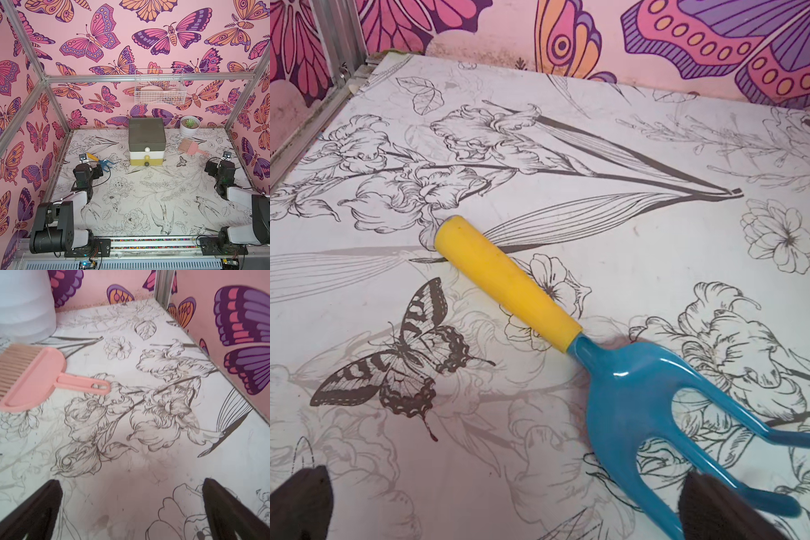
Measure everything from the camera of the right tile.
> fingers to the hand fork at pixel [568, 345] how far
Around 4.1 in.
